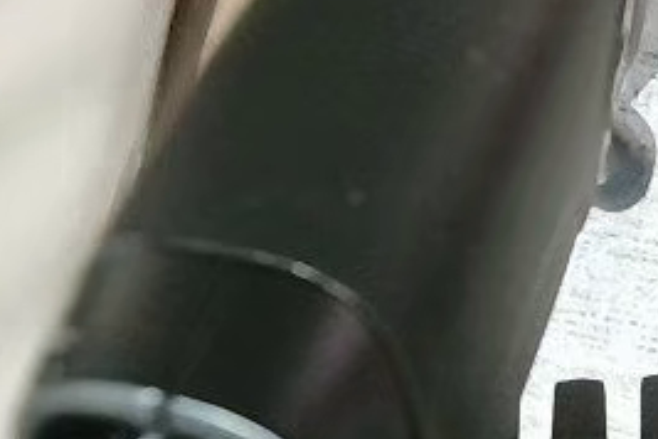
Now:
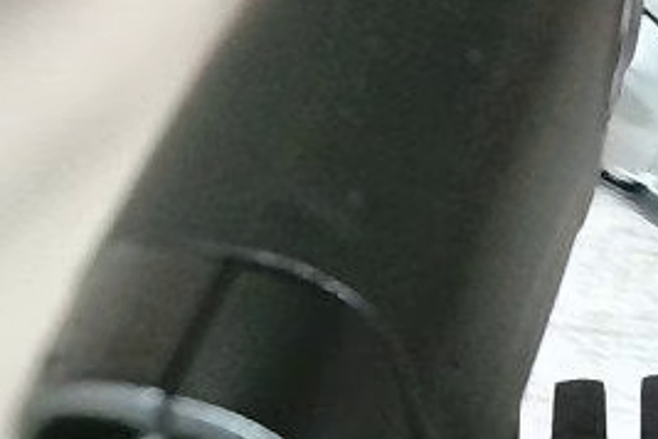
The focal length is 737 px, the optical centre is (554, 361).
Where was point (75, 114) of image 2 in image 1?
[8, 98]
